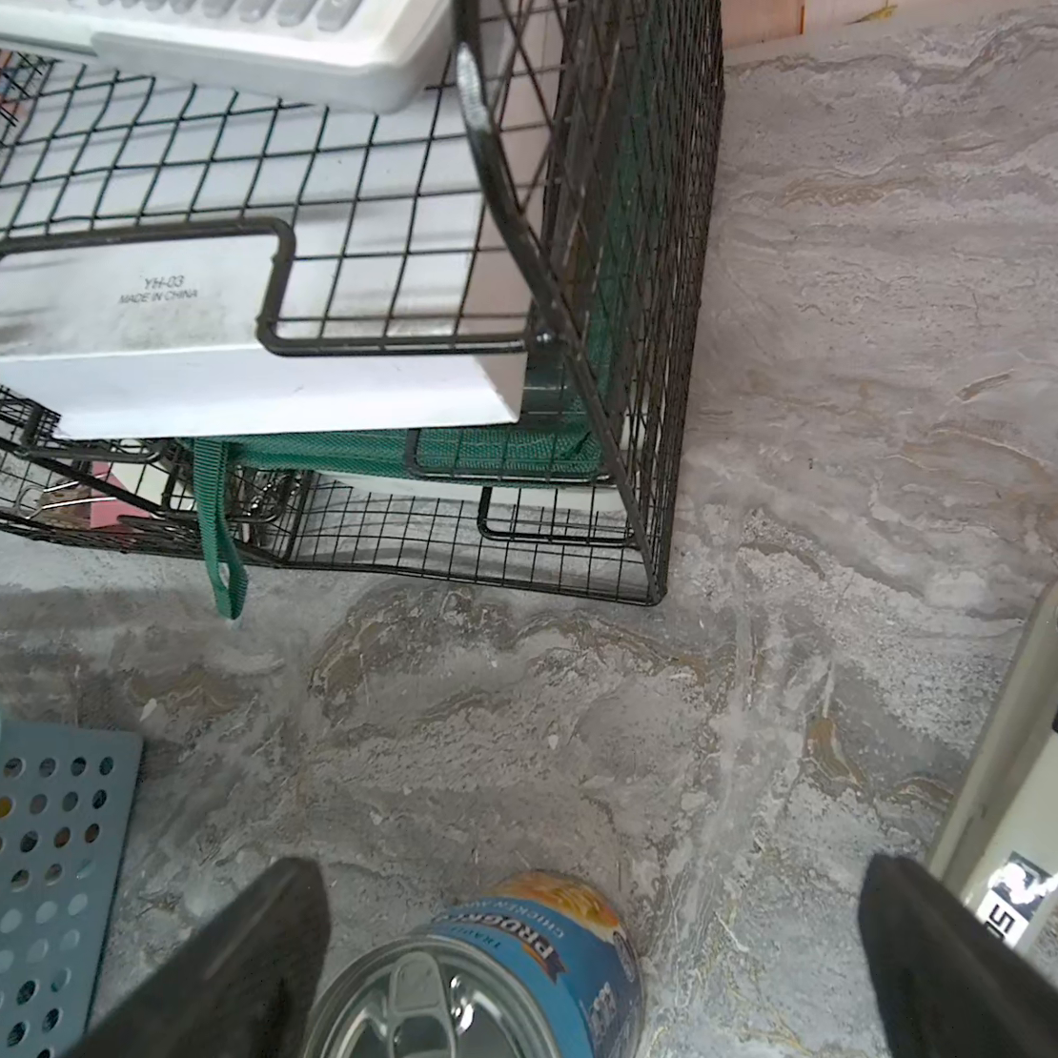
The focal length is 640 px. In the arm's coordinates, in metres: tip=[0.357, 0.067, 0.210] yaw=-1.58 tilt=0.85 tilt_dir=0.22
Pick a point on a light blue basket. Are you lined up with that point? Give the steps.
Light blue basket: pixel (16, 854)
Where the gripper would land if it went straight down: (716, 820)
Gap right in the picture ≈ -0.306 m
Gap up in the picture ≈ -0.016 m
Picture right, in the arm's axes = (cos(yaw), sin(yaw)) = (cos(-1.58), sin(-1.58)) = (-0.009, -1.000)
Picture up, in the arm's axes = (-sin(yaw), cos(yaw)) = (1.000, -0.009)
Move = gap right × picture right + gap up × picture up = -0.306 × (-0.009, -1.000) + (-0.016) × (1.000, -0.009) = (-0.013, 0.306) m
Goal = tip + move = (0.357, 0.067) + (-0.013, 0.306) = (0.344, 0.373) m
Distance to move = √((-0.013)² + 0.306²) = 0.306 m
Lined up (within 0.02 m)? 0.306 ≥ 0.02, so no
